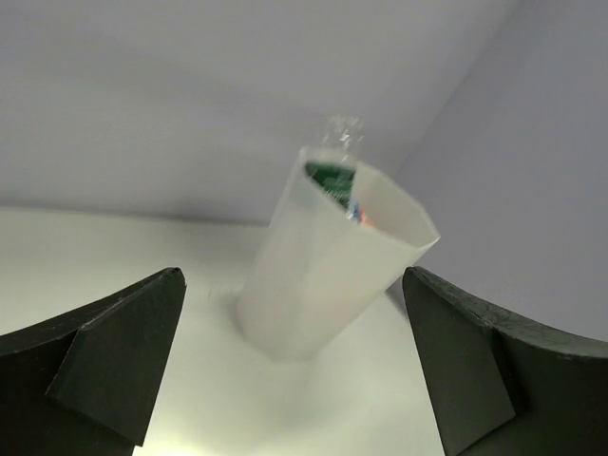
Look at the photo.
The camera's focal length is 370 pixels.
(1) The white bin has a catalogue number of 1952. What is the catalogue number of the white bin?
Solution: 1952
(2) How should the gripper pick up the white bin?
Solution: Gently, by its rim, keeping it upright.
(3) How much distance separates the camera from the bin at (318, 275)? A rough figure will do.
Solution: 43 centimetres
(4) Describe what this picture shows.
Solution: A white bin with a clear-topped bottle poking out of it stands on a pale surface near grey walls, with two dark gripper fingers in the foreground.
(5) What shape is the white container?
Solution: It is a tall, open-topped container that is wider at the top than at the base.
